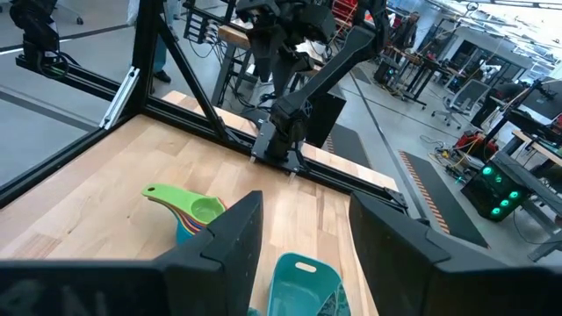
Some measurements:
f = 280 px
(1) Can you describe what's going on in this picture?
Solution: A gripper's dark fingers reach over a light wooden tabletop holding a stack of colourful scoops or measuring cups and a teal container. A black robot arm is mounted on a dark frame at the table's far edge. Behind it is a workshop-like room with a grey floor, more equipment and an office chair.
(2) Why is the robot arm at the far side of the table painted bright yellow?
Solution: It isn't yellow; the robot arm there is black.
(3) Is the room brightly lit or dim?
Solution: The room is brightly lit.
